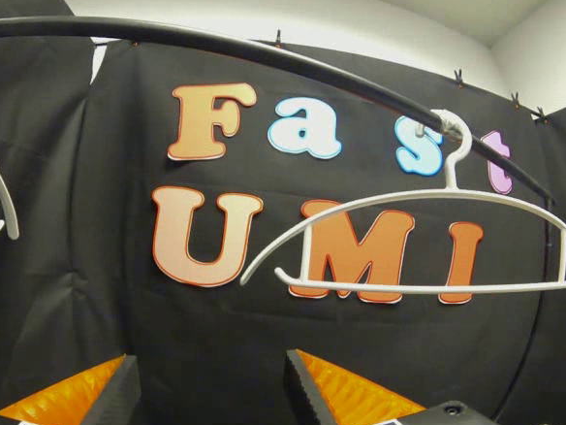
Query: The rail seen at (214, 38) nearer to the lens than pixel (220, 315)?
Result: Yes
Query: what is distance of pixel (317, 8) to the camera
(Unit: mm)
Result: About 1211 mm from the camera.
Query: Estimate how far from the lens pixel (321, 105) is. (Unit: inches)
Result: It's roughly 38 in from the lens.
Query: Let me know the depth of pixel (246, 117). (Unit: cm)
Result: 94 cm or so.
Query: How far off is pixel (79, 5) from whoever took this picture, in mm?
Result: Depth: 1055 mm.
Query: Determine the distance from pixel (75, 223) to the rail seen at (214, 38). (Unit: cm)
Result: It comes to 91 cm.
